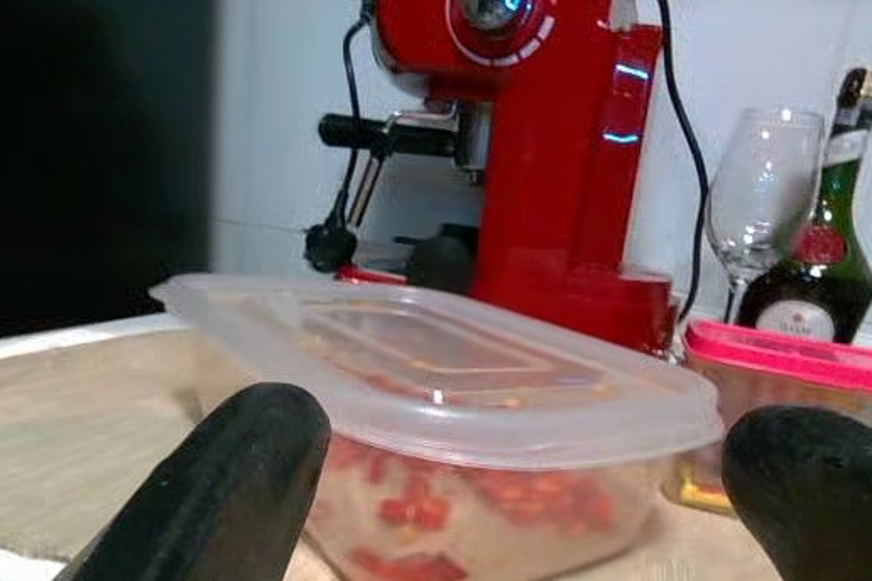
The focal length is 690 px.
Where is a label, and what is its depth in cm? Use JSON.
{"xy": [803, 320], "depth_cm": 50.8}
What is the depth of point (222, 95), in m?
0.71
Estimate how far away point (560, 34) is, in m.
0.44
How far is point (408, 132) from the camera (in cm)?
52.5
